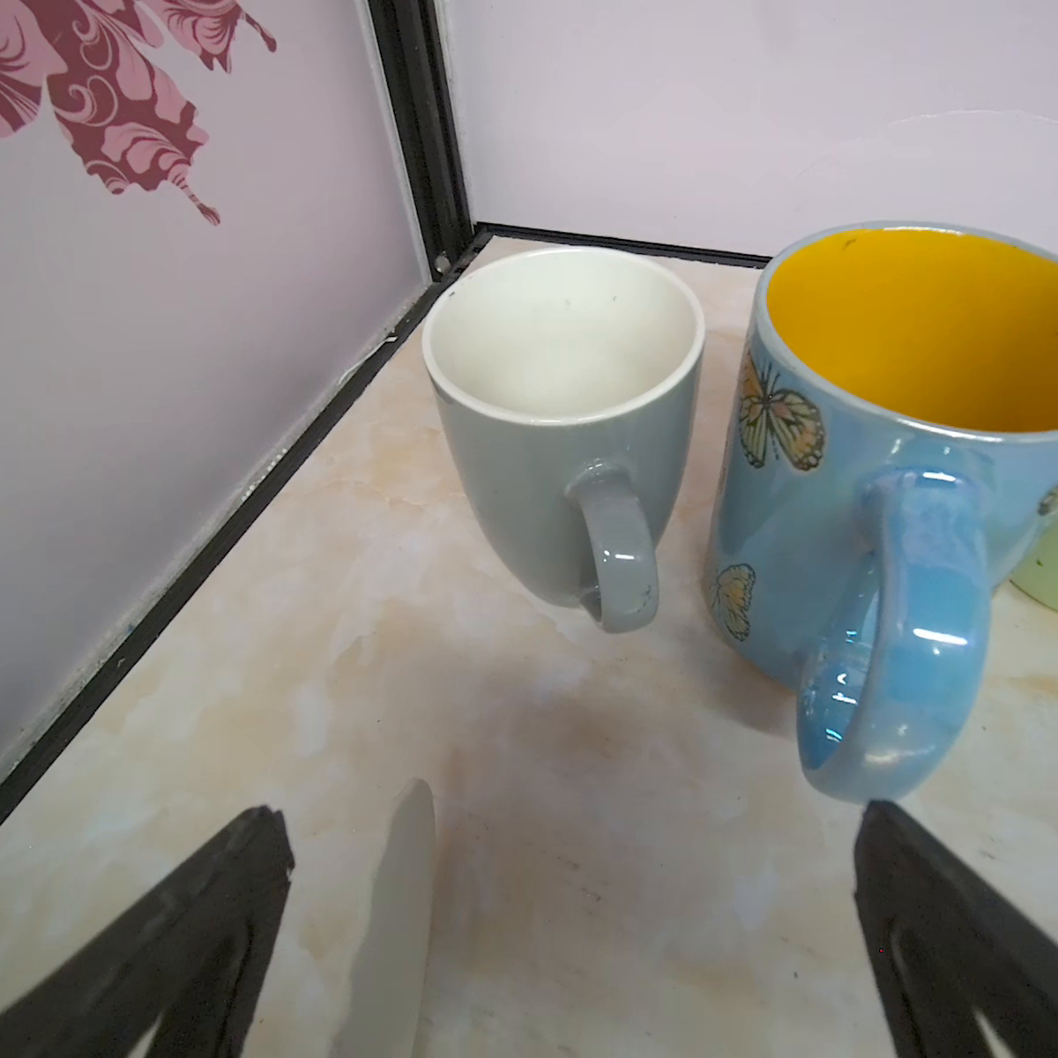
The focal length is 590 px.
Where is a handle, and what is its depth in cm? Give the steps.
Pixel: (885, 699)
Edge pixels: (845, 800), (962, 478)
Apparent span = √((962 - 845)² + (800 - 478)²) = 343 px
Real span ≈ 7.0 cm
Distance = focal length · real span / apparent span = 590 · 7.0 / 343 = 12.0 cm
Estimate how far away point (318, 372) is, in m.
0.372
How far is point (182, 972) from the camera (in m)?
0.076
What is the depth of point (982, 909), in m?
0.067
